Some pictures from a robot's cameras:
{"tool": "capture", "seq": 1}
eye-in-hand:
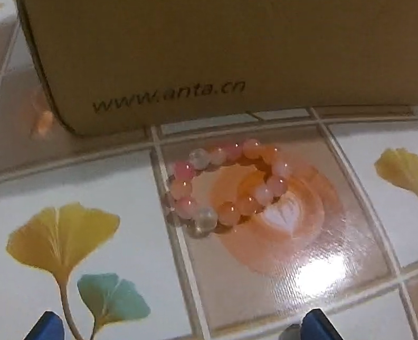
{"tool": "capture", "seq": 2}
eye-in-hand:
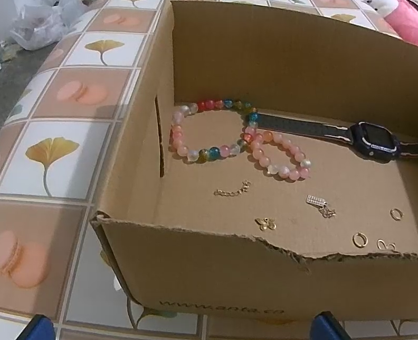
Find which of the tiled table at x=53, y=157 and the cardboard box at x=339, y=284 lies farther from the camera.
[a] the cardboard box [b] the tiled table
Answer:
b
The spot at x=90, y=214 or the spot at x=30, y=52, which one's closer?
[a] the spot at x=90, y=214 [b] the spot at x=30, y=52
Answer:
a
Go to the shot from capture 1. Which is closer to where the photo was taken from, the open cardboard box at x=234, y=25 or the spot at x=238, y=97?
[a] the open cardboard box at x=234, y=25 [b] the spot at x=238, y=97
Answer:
a
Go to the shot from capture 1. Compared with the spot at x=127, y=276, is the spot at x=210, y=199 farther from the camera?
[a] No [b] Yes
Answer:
b
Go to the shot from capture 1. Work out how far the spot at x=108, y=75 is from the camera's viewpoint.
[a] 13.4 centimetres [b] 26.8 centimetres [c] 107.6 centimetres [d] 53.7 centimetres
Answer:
a
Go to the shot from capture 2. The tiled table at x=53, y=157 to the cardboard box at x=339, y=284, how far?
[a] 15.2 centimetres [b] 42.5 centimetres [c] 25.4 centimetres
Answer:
c
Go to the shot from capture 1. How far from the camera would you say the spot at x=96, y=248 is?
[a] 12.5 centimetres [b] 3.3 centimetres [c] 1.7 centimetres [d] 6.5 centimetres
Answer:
a
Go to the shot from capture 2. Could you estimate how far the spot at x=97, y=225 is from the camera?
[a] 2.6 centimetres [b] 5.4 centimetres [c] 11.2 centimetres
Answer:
c
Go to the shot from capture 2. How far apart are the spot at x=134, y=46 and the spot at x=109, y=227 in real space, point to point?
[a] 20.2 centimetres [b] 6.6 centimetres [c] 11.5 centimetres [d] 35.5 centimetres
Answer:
d
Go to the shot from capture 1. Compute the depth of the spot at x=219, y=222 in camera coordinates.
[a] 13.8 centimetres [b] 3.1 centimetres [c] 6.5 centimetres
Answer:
a
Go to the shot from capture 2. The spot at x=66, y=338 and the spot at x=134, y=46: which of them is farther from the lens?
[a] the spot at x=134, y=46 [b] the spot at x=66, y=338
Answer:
a
